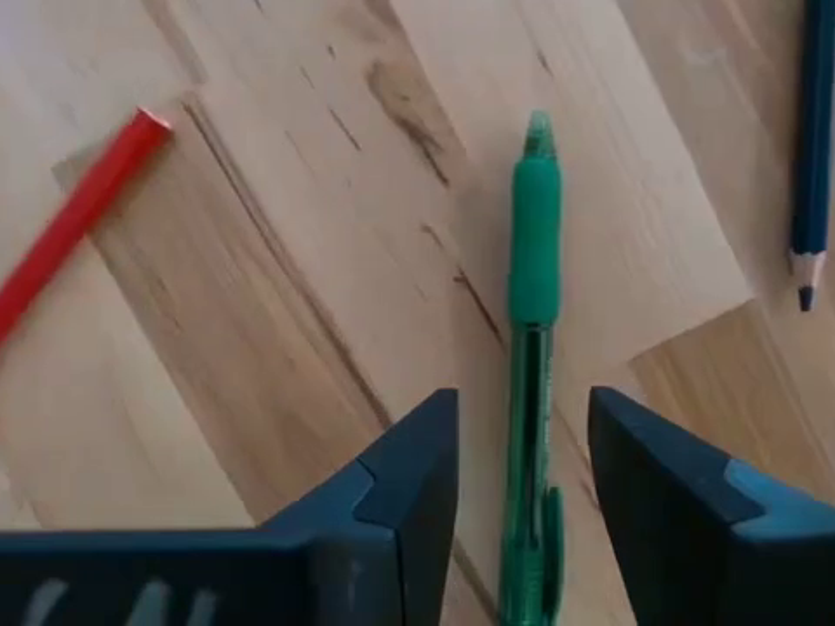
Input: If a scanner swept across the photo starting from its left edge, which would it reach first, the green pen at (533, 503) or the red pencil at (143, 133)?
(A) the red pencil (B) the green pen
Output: (A) the red pencil
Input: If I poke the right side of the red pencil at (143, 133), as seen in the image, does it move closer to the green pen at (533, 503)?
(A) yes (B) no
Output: (B) no
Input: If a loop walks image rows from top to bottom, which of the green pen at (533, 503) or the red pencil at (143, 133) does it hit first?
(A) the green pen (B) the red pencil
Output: (B) the red pencil
